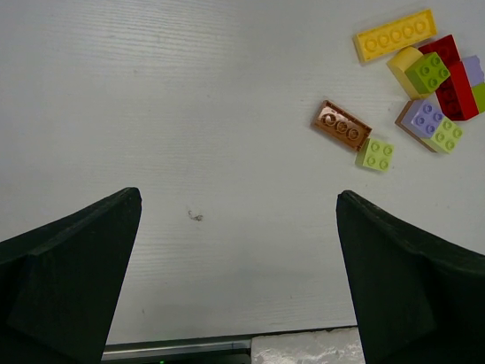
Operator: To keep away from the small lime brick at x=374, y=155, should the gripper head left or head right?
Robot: Left
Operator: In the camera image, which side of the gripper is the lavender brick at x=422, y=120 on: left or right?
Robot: Right
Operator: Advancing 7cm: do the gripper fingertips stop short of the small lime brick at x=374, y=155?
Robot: Yes
